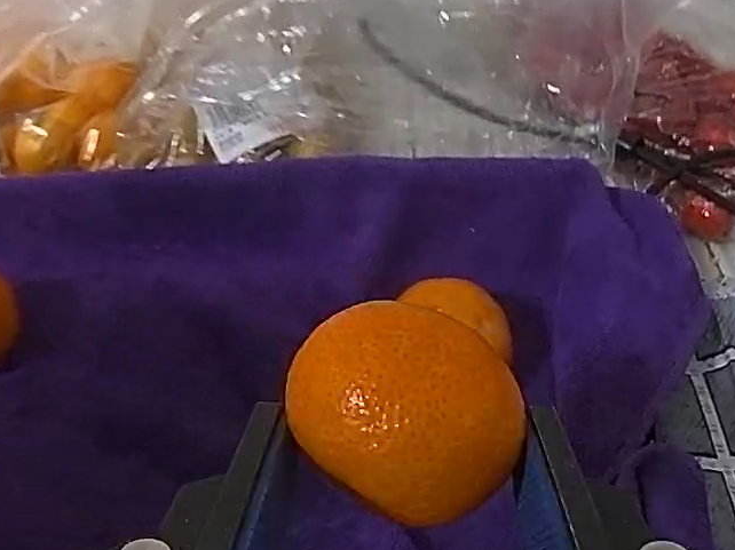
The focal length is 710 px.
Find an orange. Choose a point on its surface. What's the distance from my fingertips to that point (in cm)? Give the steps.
Where the fingertips would meet: at (411, 440), depth ≈ 12.9 cm
Orange: at (405, 425), depth ≈ 10.4 cm
Forward = object depth - fingertip depth = 10.4 - 12.9 = -2.5 cm
Right of the fingertips ≈ -0.1 cm
Down from the fingertips ≈ -1.0 cm
Straight-line distance = √(forward² + right² + down²) = √((-2.5)² + (-0.1)² + (-1.0)²) = 2.7 cm
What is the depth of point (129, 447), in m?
0.217
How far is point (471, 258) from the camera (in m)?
0.253
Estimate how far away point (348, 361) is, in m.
0.110
